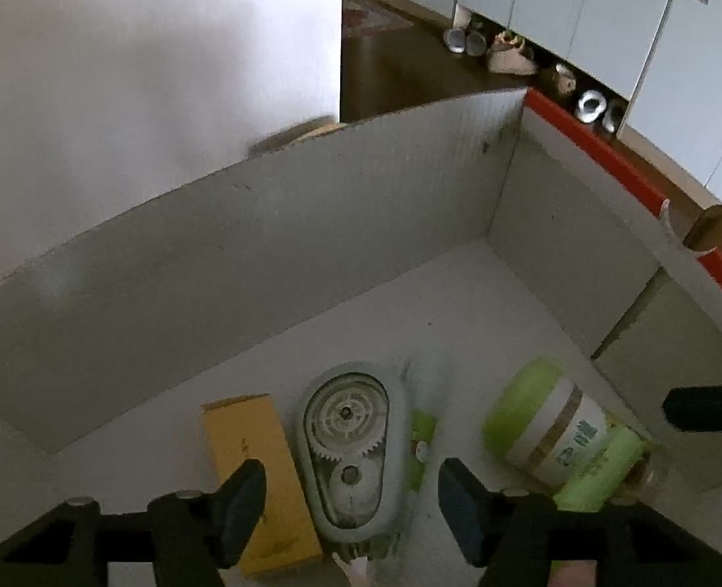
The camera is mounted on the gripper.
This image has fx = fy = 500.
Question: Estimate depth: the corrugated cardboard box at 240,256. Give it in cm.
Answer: Around 18.9 centimeters.

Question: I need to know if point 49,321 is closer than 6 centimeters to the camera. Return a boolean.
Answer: False

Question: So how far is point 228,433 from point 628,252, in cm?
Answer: Around 18.4 centimeters.

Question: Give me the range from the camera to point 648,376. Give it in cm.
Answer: Around 20.7 centimeters.

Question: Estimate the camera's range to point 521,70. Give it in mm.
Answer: Around 1894 millimeters.

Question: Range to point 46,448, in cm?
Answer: Around 18.6 centimeters.

